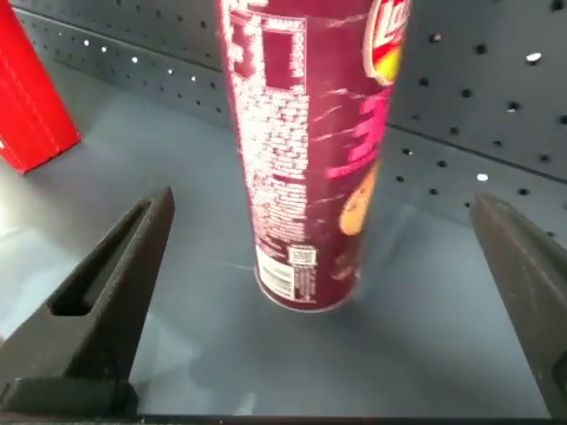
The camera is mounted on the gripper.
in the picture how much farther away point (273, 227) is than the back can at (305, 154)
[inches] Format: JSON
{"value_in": 1.5}
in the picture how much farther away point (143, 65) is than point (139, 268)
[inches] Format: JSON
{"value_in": 10.9}
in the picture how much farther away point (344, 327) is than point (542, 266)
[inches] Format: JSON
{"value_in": 5.6}
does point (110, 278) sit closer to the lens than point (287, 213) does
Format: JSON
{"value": true}
